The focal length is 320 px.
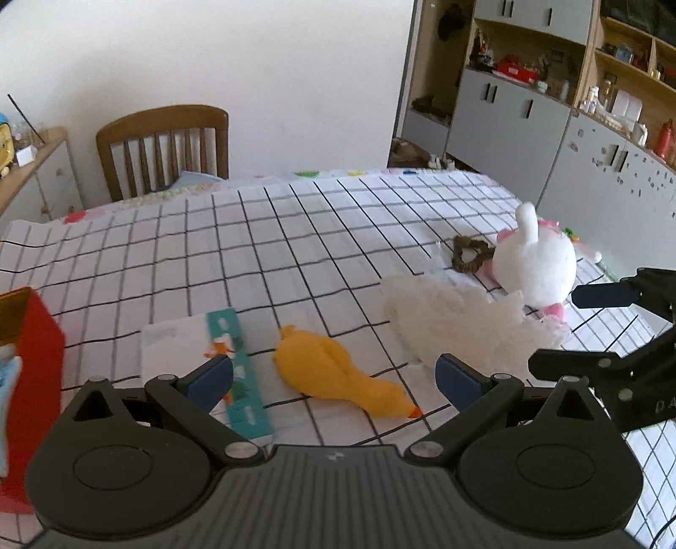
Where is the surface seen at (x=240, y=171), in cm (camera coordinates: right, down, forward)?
(-35.8, -41.4, 111.0)

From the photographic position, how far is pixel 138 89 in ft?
2.392

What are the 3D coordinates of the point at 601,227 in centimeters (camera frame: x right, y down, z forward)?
(162.4, -32.9, 139.9)

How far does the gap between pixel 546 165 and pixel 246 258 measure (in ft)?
6.972

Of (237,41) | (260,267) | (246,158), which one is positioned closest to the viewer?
(260,267)

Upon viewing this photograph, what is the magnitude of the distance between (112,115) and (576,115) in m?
2.343

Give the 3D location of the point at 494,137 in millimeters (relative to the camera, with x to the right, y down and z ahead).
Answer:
(1187, -1077, 1979)

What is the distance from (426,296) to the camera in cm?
29.6

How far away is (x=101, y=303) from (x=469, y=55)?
9.115 feet

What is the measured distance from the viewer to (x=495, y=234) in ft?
1.390

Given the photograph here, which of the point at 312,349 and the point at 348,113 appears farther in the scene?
the point at 348,113

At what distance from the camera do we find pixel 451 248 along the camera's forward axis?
0.382m

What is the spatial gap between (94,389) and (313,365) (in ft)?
0.501

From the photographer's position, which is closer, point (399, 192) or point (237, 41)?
point (399, 192)

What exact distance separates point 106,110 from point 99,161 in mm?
186

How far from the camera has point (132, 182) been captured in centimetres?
87.7

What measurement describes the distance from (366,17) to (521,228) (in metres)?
1.096

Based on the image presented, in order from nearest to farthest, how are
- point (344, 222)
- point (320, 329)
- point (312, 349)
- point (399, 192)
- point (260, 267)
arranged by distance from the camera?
point (312, 349)
point (320, 329)
point (260, 267)
point (344, 222)
point (399, 192)

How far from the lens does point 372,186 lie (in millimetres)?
483

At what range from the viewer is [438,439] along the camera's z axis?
0.061m

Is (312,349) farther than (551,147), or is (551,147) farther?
(551,147)

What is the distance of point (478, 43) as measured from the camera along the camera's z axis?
1.815 metres

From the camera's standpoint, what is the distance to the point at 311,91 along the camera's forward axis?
39.76 inches
